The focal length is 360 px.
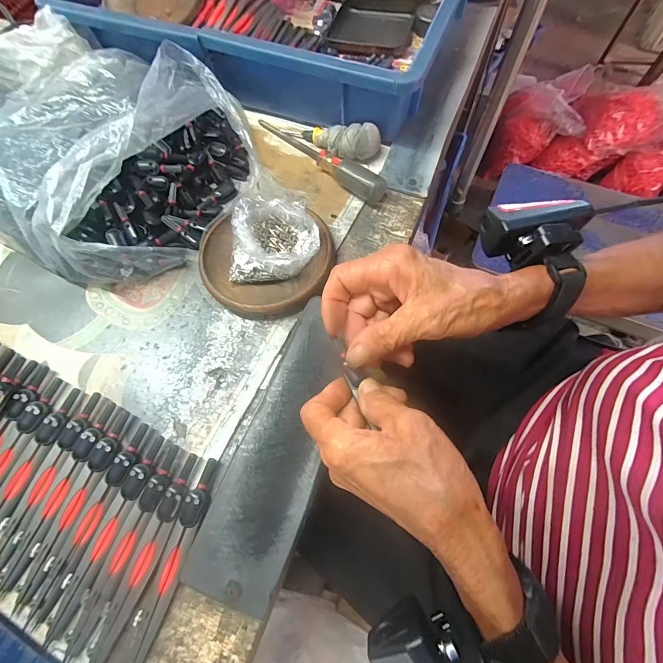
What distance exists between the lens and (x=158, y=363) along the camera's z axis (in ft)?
0.964

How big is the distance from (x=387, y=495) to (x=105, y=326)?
0.273 metres

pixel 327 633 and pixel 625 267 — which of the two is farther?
pixel 327 633

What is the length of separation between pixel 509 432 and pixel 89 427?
1.129 feet

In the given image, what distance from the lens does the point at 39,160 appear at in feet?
1.006

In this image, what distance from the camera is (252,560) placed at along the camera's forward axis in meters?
0.224

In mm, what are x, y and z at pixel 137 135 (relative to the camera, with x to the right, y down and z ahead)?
(-174, -176, 322)

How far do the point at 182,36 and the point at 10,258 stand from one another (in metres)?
0.268

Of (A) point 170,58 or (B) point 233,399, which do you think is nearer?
(B) point 233,399

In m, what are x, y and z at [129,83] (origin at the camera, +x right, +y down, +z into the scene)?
(-0.201, -0.245, 0.356)

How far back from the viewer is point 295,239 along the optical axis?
0.318 meters

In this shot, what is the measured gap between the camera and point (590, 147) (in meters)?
0.992

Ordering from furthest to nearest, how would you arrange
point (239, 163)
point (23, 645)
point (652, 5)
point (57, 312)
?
point (652, 5), point (239, 163), point (57, 312), point (23, 645)

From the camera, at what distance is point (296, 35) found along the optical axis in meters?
0.416

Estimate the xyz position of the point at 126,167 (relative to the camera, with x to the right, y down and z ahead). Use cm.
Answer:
(-18.8, -15.0, 32.9)

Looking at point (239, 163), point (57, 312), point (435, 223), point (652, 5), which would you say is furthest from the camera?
point (652, 5)

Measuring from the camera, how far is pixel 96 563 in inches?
9.00

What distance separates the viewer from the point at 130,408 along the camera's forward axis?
0.906 ft

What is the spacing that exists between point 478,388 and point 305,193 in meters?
0.256

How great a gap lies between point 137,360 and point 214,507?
0.137 meters

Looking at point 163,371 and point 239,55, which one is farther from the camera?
point 239,55

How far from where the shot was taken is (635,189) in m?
1.012

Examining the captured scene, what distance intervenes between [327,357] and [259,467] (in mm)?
93
